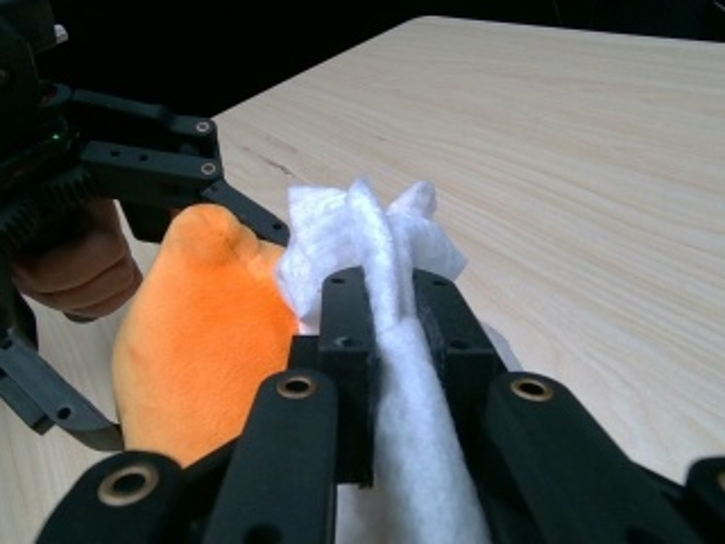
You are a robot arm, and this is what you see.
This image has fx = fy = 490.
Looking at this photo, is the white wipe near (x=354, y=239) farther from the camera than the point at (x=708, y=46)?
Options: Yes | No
No
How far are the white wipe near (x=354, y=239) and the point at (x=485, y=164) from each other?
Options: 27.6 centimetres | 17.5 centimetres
27.6 centimetres
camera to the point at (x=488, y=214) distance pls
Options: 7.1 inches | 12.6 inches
12.6 inches
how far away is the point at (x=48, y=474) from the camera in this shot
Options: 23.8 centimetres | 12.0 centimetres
23.8 centimetres
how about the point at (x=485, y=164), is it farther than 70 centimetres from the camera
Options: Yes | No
No
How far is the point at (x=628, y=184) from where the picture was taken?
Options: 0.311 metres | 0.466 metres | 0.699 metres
0.311 metres
